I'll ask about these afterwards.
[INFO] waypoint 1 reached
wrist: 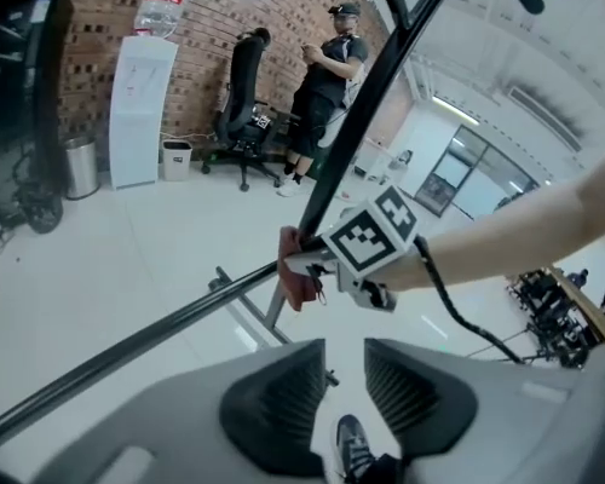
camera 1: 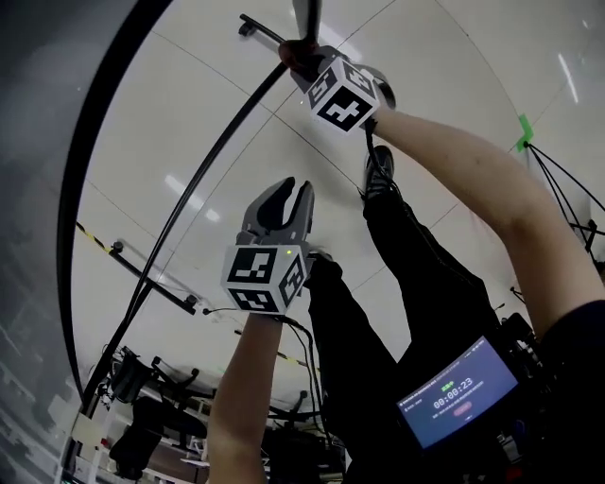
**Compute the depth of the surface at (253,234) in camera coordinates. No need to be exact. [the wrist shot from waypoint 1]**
about 100 cm

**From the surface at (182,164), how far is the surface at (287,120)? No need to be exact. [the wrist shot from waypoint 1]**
about 76 cm

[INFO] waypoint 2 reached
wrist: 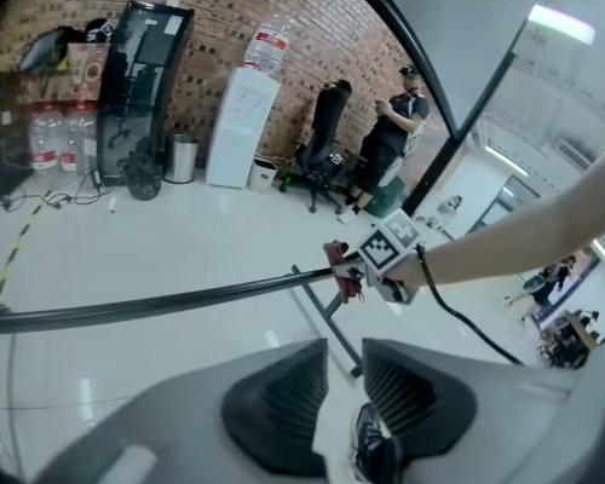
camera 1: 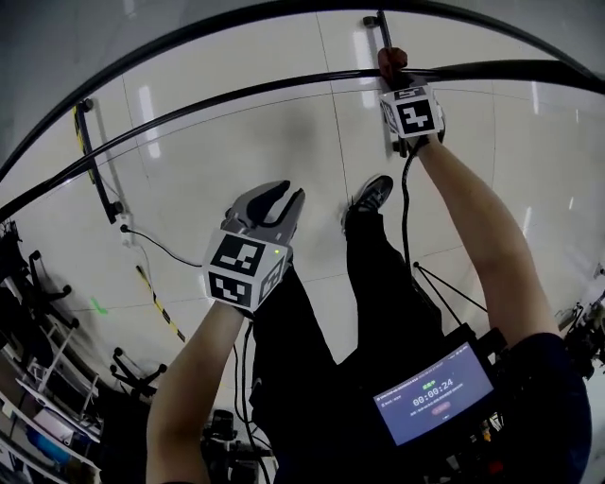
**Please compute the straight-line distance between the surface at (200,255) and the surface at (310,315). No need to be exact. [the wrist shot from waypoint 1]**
about 53 cm

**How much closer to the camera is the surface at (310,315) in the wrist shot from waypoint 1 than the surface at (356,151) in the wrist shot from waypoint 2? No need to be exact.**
137 cm

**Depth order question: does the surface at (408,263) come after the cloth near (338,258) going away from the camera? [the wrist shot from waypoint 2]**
nope

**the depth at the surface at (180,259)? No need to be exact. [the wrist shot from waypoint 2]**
about 73 cm

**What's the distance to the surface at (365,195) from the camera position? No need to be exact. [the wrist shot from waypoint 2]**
about 170 cm

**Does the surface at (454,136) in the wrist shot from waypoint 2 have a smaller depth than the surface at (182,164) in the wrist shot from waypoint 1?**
yep

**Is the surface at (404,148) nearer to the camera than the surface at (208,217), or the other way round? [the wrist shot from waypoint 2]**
the surface at (208,217)

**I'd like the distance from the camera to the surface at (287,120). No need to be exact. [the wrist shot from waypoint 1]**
about 119 cm

